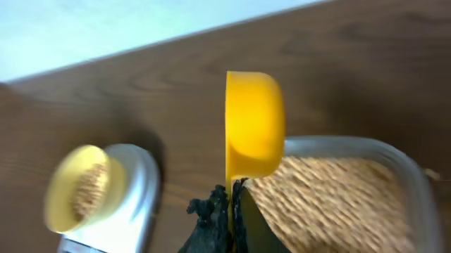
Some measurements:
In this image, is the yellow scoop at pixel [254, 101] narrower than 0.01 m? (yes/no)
no
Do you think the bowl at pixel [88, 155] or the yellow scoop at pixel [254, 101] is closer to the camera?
the yellow scoop
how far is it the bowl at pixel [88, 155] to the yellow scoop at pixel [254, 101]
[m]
0.333 m
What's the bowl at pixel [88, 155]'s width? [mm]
119 mm
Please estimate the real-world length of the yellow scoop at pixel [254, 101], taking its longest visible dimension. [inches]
2.1 in
